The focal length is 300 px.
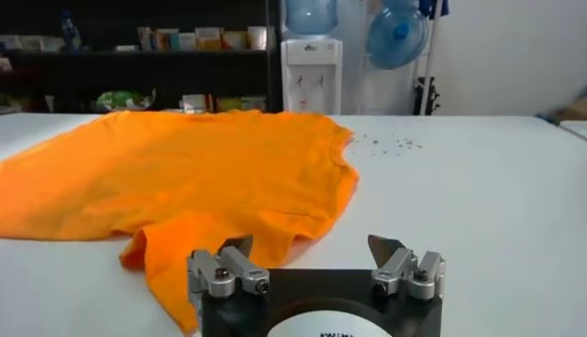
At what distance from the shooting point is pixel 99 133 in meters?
0.581

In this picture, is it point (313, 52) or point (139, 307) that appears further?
point (313, 52)

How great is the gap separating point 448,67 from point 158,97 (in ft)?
6.039

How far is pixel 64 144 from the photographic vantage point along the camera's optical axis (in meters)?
0.534

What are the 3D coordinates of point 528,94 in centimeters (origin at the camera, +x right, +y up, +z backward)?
(139.3, 45.1, -178.8)

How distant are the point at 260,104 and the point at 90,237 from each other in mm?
1614

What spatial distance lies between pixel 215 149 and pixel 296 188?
0.607 feet

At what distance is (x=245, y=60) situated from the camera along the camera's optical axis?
181.7cm

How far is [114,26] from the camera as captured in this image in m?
1.837

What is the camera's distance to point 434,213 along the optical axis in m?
0.321

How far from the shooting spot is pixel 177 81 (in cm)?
192.3

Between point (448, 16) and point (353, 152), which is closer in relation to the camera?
point (353, 152)

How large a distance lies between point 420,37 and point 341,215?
1.275 metres

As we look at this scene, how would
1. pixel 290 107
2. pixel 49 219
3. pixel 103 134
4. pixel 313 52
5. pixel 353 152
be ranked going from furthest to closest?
pixel 290 107 → pixel 313 52 → pixel 103 134 → pixel 353 152 → pixel 49 219

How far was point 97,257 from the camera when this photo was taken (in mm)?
275

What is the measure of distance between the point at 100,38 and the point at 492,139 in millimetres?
2232

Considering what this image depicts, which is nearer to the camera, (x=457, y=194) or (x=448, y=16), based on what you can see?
(x=457, y=194)

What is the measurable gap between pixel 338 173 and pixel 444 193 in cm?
13.0

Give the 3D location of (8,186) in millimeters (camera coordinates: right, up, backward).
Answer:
(-388, -22, -402)

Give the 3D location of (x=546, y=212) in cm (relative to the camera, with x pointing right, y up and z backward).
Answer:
(26.5, -4.6, -31.6)

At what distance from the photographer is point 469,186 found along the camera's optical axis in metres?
0.369

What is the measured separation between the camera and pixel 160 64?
188.8 cm

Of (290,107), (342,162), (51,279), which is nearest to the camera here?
(51,279)
